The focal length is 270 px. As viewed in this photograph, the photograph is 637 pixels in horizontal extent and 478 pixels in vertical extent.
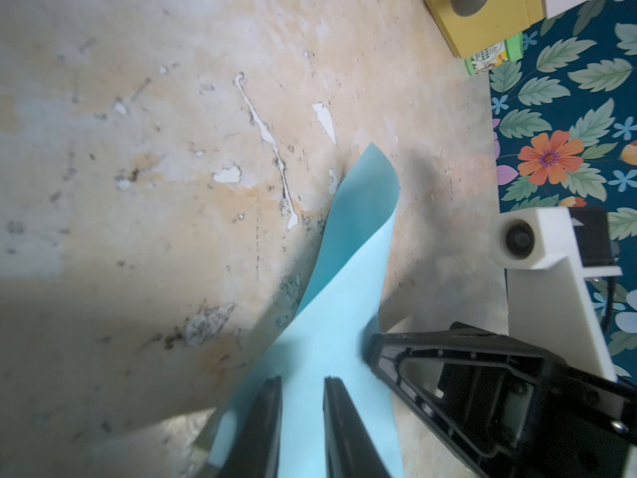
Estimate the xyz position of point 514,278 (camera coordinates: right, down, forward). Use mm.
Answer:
(118, 22, 165)

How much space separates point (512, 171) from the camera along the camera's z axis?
564 millimetres

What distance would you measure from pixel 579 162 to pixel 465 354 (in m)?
0.57

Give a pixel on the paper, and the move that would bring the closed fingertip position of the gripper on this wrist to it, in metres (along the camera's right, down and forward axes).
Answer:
(347,256), offset (0.016, -0.043, 0.024)

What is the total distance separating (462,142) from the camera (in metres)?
0.32

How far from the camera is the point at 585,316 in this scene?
5.24 inches

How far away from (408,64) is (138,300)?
0.24 meters

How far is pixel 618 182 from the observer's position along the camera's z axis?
47.4 cm

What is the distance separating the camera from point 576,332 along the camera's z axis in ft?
0.45

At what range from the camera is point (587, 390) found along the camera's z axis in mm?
120

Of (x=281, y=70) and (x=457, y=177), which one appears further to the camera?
(x=457, y=177)

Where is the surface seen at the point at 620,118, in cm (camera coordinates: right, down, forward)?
(50.4, -18.8, 46.9)

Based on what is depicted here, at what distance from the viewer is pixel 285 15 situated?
11.5 centimetres

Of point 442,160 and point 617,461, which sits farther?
point 442,160

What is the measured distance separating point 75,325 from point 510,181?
69.2 centimetres

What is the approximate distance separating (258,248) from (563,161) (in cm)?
64.9

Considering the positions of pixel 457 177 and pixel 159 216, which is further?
pixel 457 177

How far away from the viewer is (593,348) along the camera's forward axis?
0.427 ft
